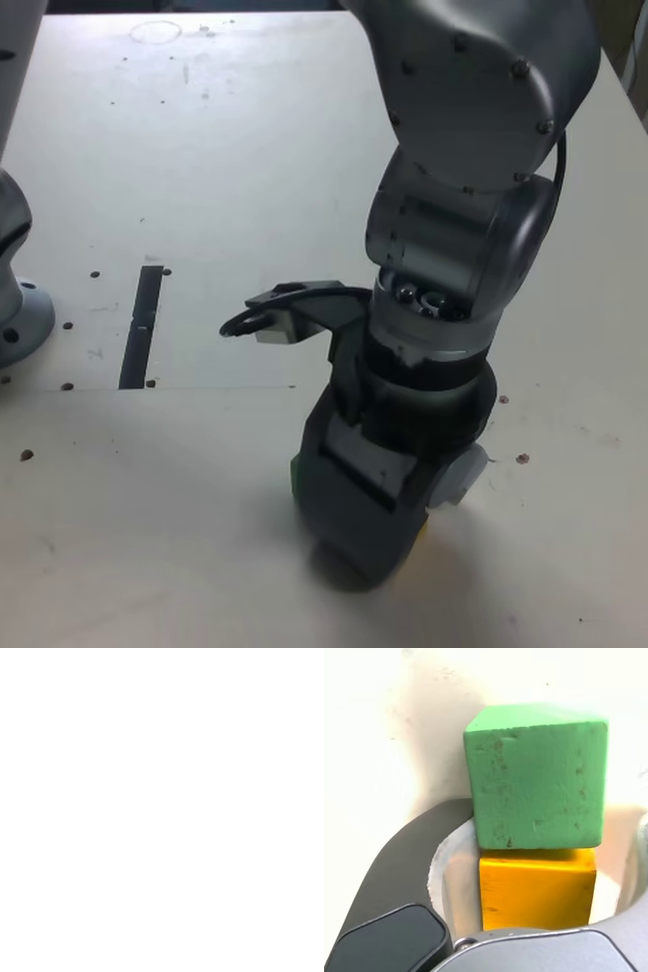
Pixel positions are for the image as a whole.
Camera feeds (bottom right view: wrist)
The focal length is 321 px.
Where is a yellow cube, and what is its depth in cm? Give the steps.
Location: (538, 888)
Edges: (480, 890), (594, 888)
Apparent size = √((594 - 480)² + (890 - 888)²) = 114 px
Physical size ≈ 3.7 cm
Distance = focal length × physical size / apparent size = 321 × 3.7 / 114 = 10.4 cm
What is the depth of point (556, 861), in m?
0.102
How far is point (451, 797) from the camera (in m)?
0.147
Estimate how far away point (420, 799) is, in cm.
15.0
